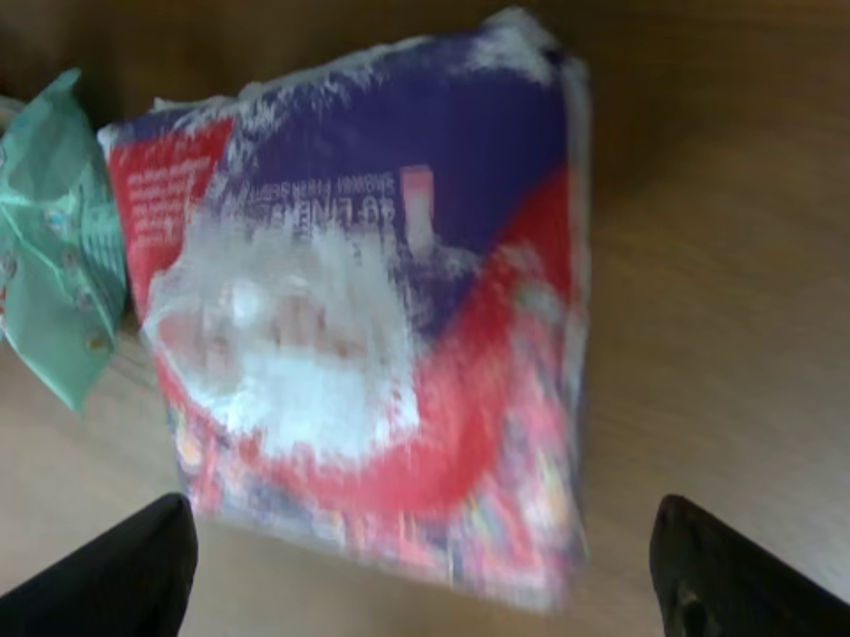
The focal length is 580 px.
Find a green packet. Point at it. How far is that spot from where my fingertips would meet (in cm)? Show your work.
Where the fingertips would meet: pixel (415, 527), depth: about 9.5 cm
Green packet: pixel (50, 289), depth: about 22.0 cm
Ahead = object depth - fingertip depth = 22.0 - 9.5 = 12.5 cm
Right of the fingertips: about -14.1 cm
Down from the fingertips: about -4.5 cm
Distance = sqrt(ahead^2 + right^2 + down^2) = sqrt(12.5^2 + (-14.1)^2 + (-4.5)^2) = 19.4 cm
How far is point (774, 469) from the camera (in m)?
0.147
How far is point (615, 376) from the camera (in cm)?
16.2
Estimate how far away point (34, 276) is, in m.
0.215
